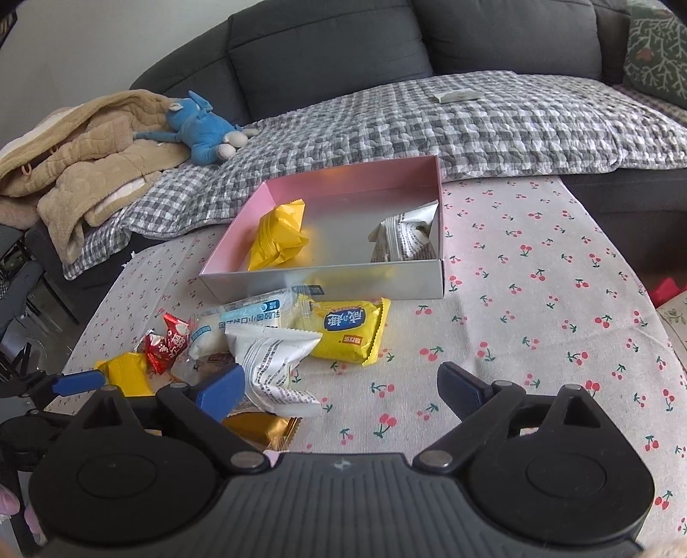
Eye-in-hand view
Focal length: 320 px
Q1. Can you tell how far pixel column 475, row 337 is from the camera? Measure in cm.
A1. 23.3

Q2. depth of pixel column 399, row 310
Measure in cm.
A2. 27.7

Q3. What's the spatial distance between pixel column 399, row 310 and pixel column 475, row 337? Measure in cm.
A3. 7.2

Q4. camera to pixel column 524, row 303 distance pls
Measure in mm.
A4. 240

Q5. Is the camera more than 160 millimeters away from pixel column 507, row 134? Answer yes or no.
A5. Yes

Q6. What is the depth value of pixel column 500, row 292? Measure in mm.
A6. 256

